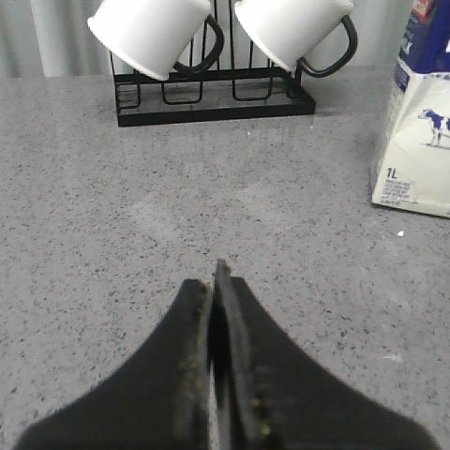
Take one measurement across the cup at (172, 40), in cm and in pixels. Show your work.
Actual size ≈ 12.8 cm
Opposite edges: (98, 40), (223, 40)
Apparent size = 223 - 98 = 125 px
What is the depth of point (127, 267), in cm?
31.5
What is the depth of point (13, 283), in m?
0.302
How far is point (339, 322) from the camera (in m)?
0.276
